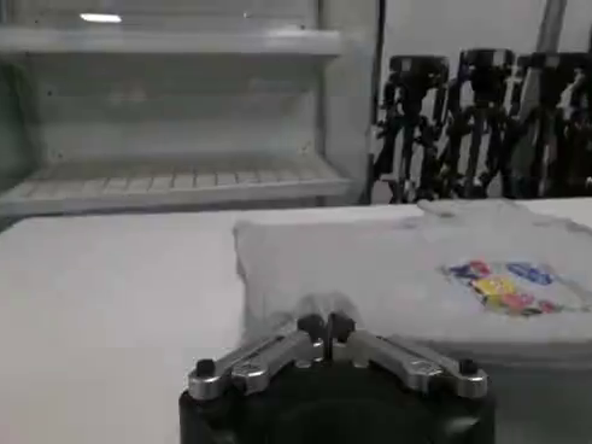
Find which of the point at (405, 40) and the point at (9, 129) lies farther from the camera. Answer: point at (405, 40)
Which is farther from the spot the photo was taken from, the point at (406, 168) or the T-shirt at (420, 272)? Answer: point at (406, 168)
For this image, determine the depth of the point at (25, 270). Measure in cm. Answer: 51.9
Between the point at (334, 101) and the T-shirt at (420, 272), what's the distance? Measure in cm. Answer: 82.6
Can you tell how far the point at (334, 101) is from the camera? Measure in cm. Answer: 122.1
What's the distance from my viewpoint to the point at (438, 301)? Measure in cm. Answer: 45.3
